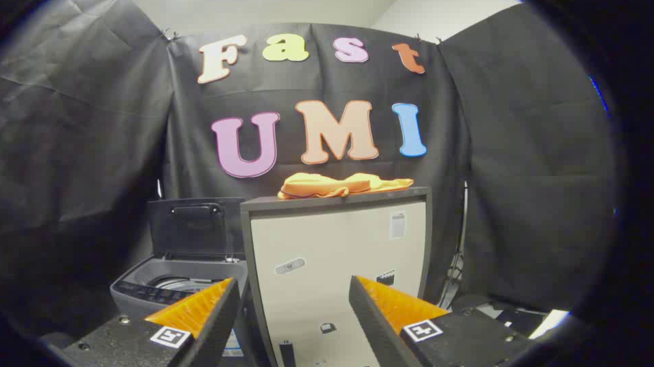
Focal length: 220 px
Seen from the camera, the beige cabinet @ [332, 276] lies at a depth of forty centimetres.
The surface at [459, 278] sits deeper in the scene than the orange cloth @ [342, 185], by eighty-two centimetres.
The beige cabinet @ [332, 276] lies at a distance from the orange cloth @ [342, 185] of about twenty centimetres.
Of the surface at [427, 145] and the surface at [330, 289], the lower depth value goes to the surface at [330, 289].
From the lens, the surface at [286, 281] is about thirty-eight centimetres away.
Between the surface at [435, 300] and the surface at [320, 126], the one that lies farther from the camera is the surface at [435, 300].
